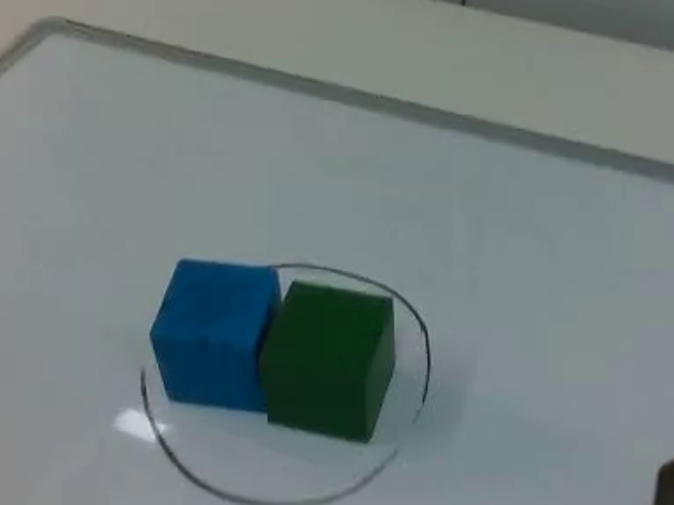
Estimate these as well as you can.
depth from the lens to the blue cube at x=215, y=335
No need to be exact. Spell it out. forty-seven centimetres
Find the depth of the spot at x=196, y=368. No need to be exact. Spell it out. forty-eight centimetres
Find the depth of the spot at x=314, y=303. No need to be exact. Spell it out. forty-eight centimetres
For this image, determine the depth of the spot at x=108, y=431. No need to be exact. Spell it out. fifty centimetres
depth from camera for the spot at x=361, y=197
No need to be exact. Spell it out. sixty-one centimetres
